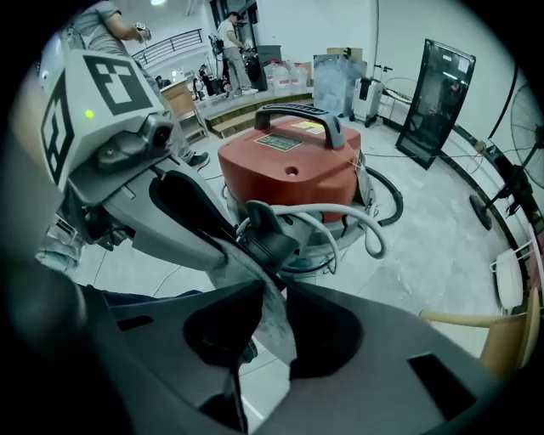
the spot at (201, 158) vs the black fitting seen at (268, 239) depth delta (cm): 94.0
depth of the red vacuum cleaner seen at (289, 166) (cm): 12.4
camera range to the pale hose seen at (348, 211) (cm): 10.6
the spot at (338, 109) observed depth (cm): 125.4
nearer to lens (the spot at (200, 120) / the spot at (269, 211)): spot at (269, 211)
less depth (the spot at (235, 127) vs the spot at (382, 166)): spot at (382, 166)
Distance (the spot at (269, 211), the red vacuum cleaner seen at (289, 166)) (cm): 5.3
